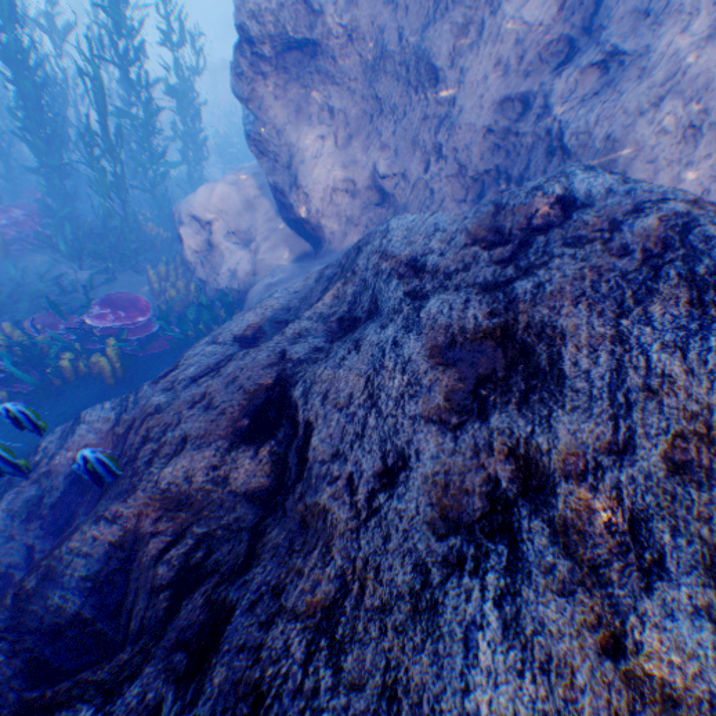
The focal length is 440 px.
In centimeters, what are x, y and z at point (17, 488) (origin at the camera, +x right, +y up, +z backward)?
(-400, -153, -559)

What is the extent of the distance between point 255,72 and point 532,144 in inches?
200

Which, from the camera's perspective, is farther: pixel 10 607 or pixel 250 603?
pixel 10 607

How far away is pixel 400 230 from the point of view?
15.6 feet

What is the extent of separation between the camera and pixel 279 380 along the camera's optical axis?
149 inches

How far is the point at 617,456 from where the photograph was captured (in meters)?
2.08

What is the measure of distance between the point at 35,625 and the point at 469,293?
12.8ft

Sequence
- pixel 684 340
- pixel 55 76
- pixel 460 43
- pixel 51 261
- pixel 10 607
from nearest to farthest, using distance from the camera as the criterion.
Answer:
pixel 684 340 < pixel 10 607 < pixel 460 43 < pixel 51 261 < pixel 55 76

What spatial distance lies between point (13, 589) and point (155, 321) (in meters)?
5.45

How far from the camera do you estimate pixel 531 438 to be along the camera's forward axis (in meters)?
2.29

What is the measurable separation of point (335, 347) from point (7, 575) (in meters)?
4.52

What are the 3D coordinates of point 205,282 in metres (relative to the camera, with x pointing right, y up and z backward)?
(-3.30, 1.67, -9.84)

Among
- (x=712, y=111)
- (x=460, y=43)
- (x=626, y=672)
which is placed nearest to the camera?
(x=626, y=672)

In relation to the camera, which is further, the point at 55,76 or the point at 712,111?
the point at 55,76

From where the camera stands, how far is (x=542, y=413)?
233 cm

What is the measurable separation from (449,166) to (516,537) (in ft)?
21.6

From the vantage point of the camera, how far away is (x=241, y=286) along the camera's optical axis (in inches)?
355

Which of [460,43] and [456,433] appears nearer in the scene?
[456,433]

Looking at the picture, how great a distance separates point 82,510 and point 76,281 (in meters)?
6.93

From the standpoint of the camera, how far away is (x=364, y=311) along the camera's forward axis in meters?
4.07

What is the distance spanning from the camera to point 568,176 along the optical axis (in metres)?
3.94

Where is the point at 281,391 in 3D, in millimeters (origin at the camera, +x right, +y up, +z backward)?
(-610, -266, -3650)

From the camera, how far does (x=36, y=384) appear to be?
7169 mm
